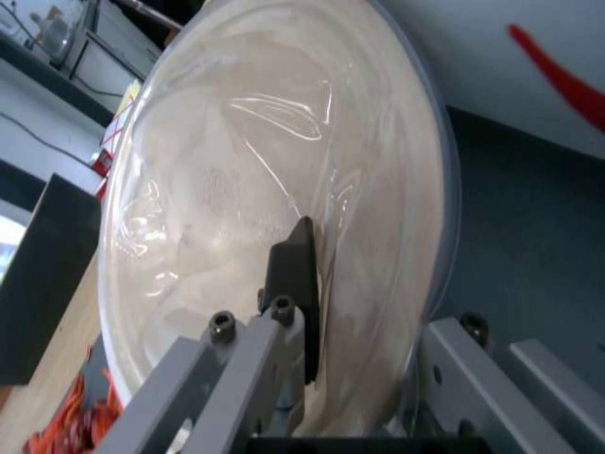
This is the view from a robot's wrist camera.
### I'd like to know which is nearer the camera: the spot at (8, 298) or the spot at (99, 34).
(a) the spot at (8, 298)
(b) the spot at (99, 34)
a

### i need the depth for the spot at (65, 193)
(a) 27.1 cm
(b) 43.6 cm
b

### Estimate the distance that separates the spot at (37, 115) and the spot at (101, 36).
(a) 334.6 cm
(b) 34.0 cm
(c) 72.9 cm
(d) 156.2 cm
c

